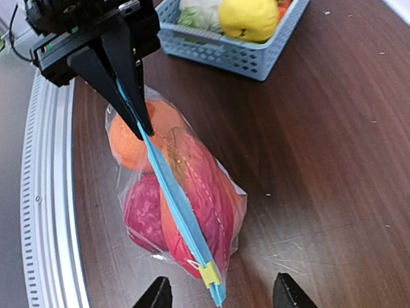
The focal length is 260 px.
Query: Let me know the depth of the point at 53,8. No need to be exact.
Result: 0.09 m or so.
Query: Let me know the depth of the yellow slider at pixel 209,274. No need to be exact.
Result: 0.13 m or so.
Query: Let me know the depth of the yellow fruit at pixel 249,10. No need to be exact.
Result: 0.26 m or so.
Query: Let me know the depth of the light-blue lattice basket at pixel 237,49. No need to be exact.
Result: 0.33 m or so.
